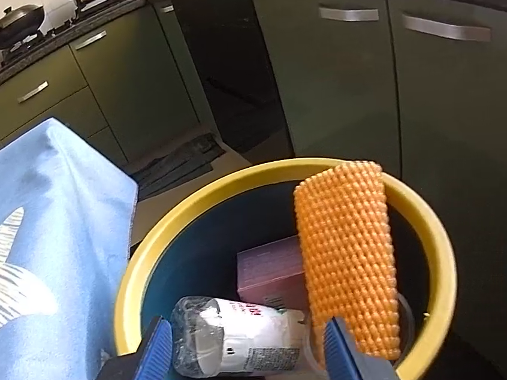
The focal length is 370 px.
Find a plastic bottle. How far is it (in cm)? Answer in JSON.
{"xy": [219, 335], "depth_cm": 24.0}
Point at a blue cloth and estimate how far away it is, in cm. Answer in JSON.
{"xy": [22, 246], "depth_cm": 26.2}
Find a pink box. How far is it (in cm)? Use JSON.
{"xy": [268, 271], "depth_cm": 31.5}
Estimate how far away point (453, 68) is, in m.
0.38
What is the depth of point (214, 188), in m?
0.31
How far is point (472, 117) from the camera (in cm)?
39.6
